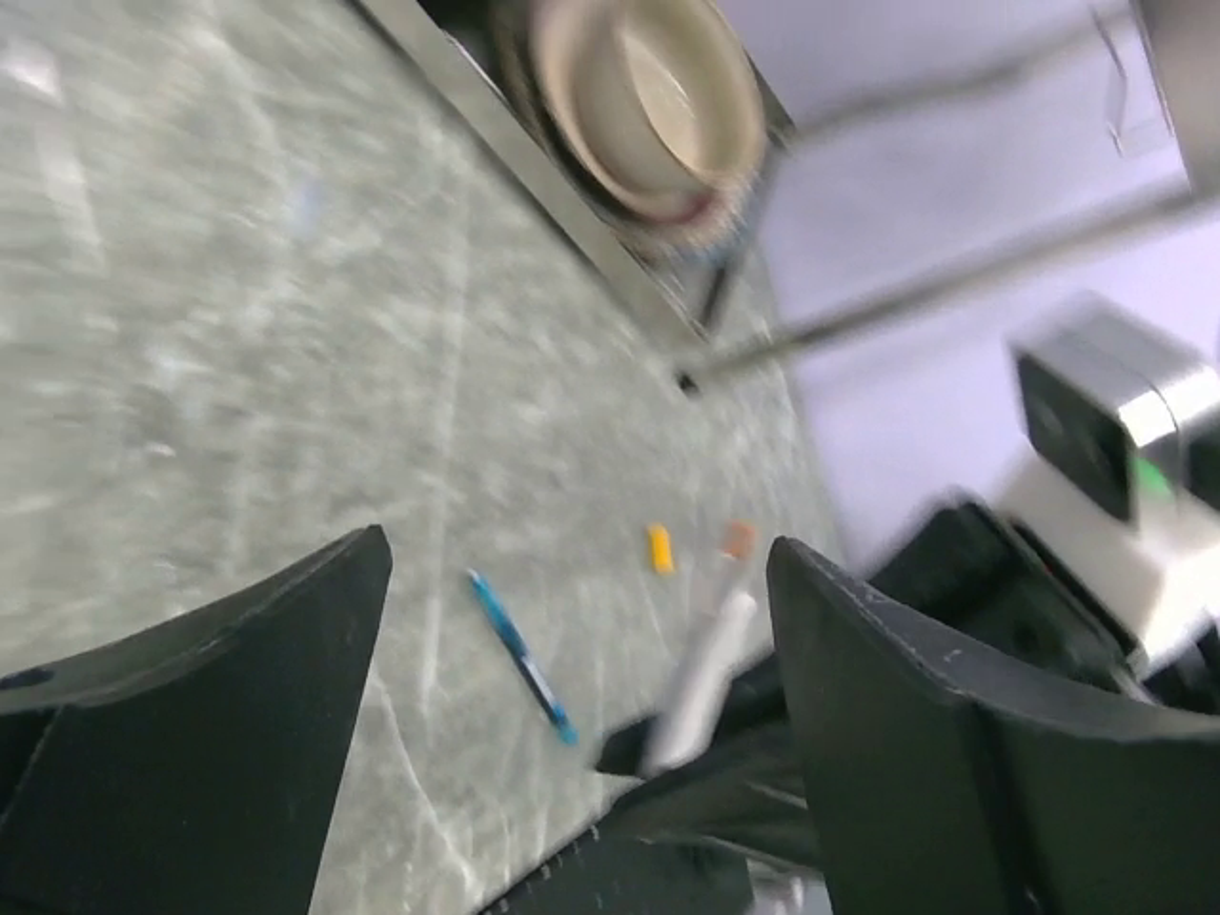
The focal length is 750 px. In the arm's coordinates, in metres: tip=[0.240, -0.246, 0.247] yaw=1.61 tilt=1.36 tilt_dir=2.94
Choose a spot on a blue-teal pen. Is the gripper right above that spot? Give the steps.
Blue-teal pen: at (492, 609)
Spot straight below the gripper: (159, 645)
Gap right in the picture ≈ 0.162 m
Gap up in the picture ≈ 0.038 m
Picture right, in the arm's axes = (cos(yaw), sin(yaw)) = (cos(1.61), sin(1.61)) = (-0.039, 0.999)
Picture up, in the arm's axes = (-sin(yaw), cos(yaw)) = (-0.999, -0.039)
Move = gap right × picture right + gap up × picture up = 0.162 × (-0.039, 0.999) + 0.038 × (-0.999, -0.039) = (-0.044, 0.160) m
New position = tip + move = (0.240, -0.246) + (-0.044, 0.160) = (0.196, -0.086) m
Length of the move = √((-0.044)² + 0.160²) = 0.166 m
Lined up (within 0.02 m)? 0.166 ≥ 0.02, so no
